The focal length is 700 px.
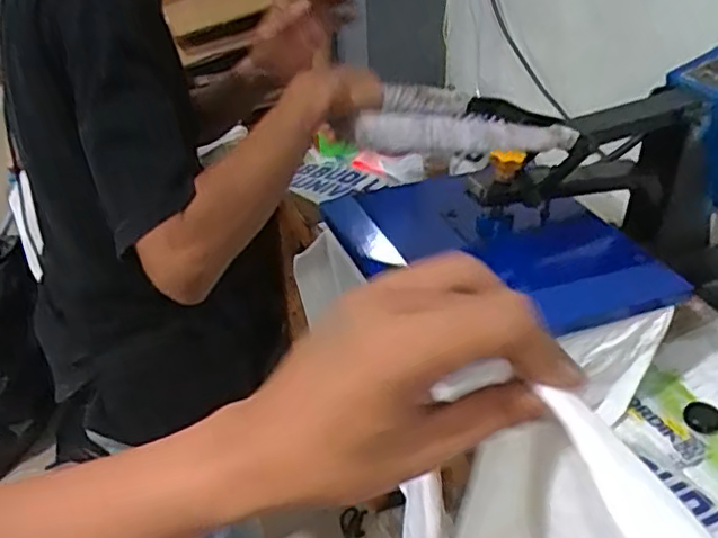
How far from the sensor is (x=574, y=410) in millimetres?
275

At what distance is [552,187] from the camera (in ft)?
3.136

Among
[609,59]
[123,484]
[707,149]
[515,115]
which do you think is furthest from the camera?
[609,59]

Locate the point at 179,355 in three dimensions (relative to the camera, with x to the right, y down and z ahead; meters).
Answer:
(-0.231, 0.111, 0.900)

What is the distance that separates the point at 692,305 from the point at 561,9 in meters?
0.662

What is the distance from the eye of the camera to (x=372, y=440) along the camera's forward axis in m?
0.270

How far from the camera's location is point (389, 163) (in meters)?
1.586

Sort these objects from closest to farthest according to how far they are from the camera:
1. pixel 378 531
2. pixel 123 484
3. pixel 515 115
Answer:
pixel 123 484
pixel 515 115
pixel 378 531

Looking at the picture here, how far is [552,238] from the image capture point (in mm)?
1039

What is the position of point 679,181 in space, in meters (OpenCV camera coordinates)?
(0.474, -0.129, 1.051)

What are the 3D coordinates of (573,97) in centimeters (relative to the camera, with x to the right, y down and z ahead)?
(46.7, -37.5, 154.5)

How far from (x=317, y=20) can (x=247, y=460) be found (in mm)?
618

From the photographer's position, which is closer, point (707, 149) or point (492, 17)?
point (707, 149)

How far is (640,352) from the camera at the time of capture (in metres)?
0.942

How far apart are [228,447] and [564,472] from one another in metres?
0.150

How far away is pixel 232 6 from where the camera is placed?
2206mm

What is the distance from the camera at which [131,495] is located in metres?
0.330

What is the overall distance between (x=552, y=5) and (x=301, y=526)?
50.71 inches

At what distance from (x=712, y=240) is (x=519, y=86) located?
634mm

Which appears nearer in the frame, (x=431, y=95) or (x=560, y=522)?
(x=560, y=522)

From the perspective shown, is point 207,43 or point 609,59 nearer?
point 609,59

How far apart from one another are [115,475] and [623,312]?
0.719 m

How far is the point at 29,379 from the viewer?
73.52 inches
